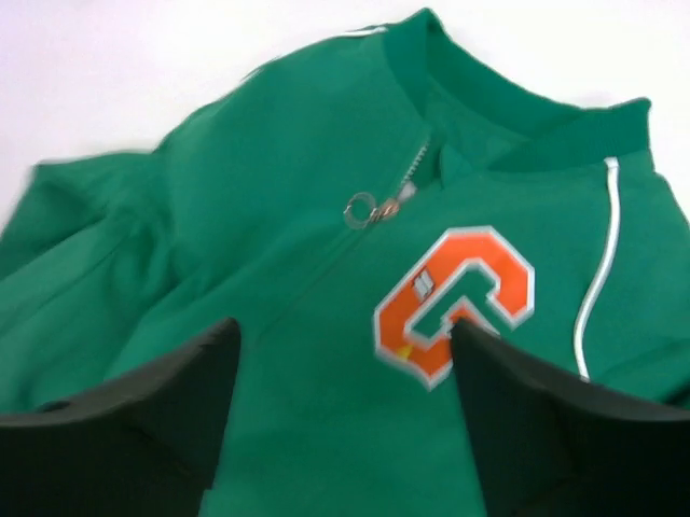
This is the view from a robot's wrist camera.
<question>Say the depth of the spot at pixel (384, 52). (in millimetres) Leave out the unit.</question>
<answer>268</answer>
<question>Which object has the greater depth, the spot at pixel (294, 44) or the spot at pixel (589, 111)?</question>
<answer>spot at pixel (294, 44)</answer>
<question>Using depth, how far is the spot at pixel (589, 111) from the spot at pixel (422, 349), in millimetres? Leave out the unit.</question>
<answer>166</answer>
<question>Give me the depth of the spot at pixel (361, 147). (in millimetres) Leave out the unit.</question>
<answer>272</answer>
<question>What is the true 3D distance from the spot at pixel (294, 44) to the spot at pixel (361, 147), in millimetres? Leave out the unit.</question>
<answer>103</answer>
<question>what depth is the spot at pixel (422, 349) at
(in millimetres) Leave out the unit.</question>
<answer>251</answer>
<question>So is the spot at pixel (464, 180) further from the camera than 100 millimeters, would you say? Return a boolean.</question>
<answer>true</answer>
